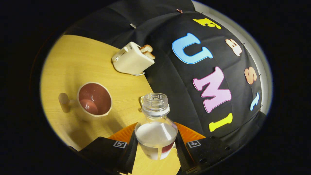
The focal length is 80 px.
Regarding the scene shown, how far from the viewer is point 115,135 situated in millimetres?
84

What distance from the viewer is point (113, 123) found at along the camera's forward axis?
204 millimetres

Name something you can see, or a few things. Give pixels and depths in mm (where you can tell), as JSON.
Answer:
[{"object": "bottle", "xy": [156, 126], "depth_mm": 93}, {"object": "table", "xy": [73, 63]}]

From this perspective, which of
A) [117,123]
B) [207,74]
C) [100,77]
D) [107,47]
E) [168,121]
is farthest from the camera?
[207,74]

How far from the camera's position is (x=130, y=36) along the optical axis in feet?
2.28

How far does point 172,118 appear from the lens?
0.65m

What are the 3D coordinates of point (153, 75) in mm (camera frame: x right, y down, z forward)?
(-32, -145, 657)

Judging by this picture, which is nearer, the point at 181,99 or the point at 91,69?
the point at 91,69

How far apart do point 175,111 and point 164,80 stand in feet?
1.03

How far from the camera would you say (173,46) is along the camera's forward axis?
57.8 centimetres

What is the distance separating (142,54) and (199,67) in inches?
18.12

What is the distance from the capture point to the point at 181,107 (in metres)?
0.62

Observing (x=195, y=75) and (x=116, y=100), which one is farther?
(x=195, y=75)

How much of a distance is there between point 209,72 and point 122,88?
2.069 ft

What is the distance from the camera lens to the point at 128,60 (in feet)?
1.08

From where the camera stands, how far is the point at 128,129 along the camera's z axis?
0.11 meters

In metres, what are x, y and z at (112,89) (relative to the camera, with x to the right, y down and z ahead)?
(-0.189, -0.007, 0.296)

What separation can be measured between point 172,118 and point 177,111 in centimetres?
8.6
